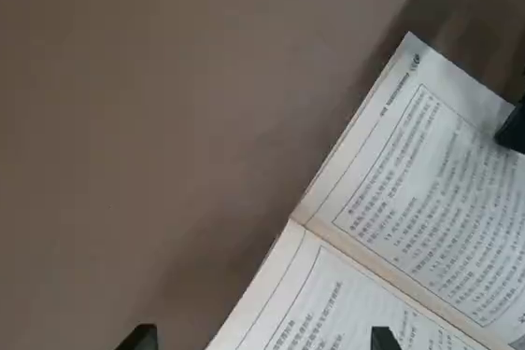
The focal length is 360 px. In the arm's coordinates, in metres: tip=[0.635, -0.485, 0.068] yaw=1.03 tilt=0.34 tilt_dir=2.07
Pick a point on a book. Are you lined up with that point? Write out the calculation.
Book: pixel (430, 232)
Going straight down, the gripper lands at: (260, 322)
Offset right in the picture ≈ 0.107 m
Offset up in the picture ≈ 0.049 m
Picture right, in the arm's axes = (cos(yaw), sin(yaw)) = (cos(1.03), sin(1.03)) = (0.515, 0.857)
Picture up, in the arm's axes = (-sin(yaw), cos(yaw)) = (-0.857, 0.515)
Move = offset right · picture right + offset up · picture up = 0.107 · (0.515, 0.857) + 0.049 · (-0.857, 0.515) = (0.013, 0.117) m
Goal = tip + move = (0.635, -0.485) + (0.013, 0.117) = (0.648, -0.368) m
Distance to move = √(0.013² + 0.117²) = 0.118 m
Lined up (within 0.02 m)? 0.118 ≥ 0.02, so no
